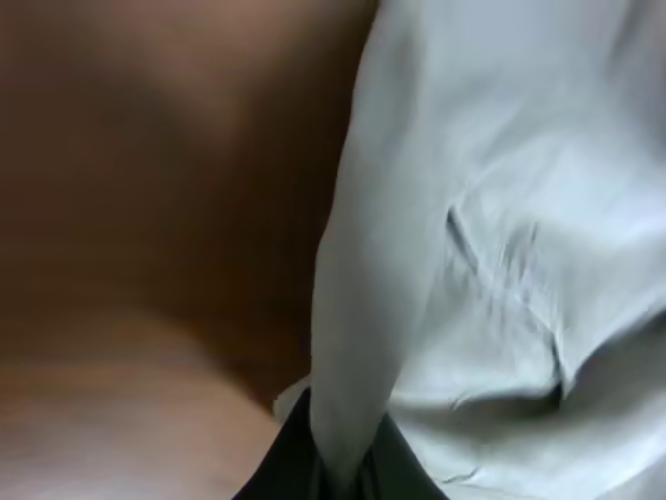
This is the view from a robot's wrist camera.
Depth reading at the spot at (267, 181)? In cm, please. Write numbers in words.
Eighteen centimetres.

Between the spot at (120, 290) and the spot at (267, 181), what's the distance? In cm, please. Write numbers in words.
Seven centimetres.

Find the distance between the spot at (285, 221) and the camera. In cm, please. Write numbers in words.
Eighteen centimetres.

